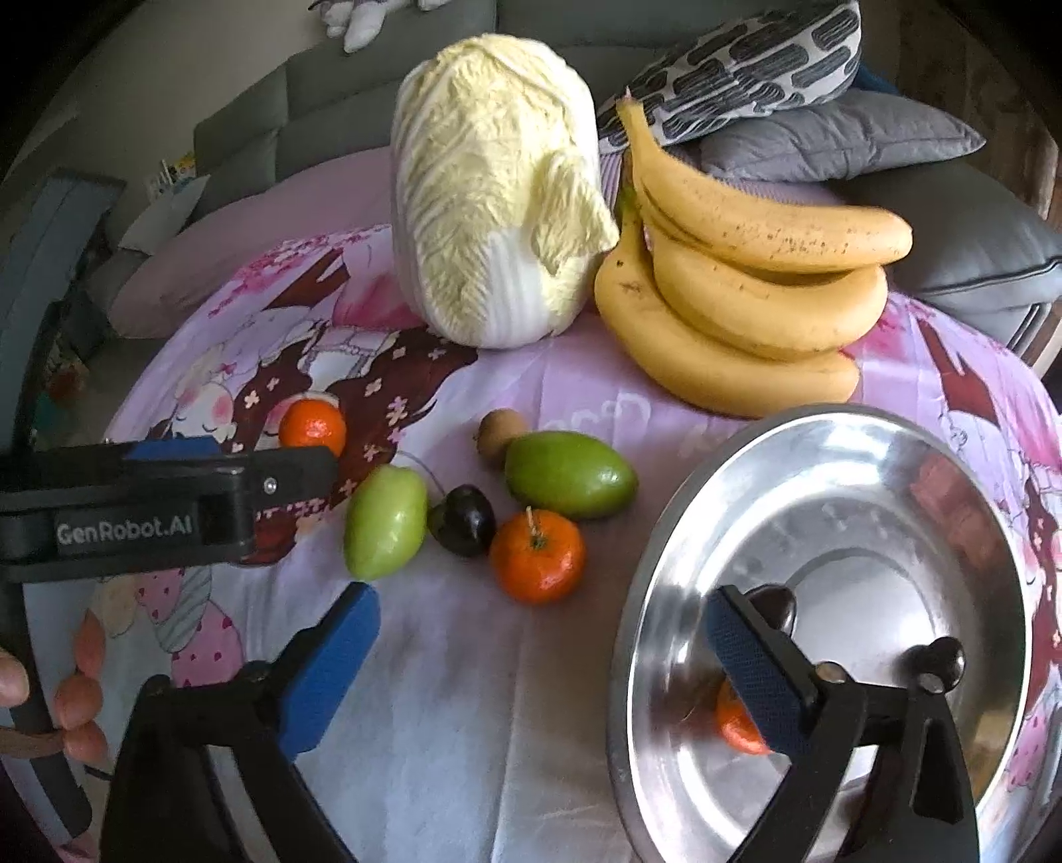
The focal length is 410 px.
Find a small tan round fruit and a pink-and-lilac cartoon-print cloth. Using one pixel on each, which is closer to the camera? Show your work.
Small tan round fruit: at (503, 423), depth ~ 18.8 cm
Pink-and-lilac cartoon-print cloth: at (462, 747), depth ~ 13.0 cm
Compare the depths: 13.0 < 18.8
Answer: pink-and-lilac cartoon-print cloth
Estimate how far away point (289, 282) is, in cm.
34.0
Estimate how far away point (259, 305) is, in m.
0.320
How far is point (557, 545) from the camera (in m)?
0.149
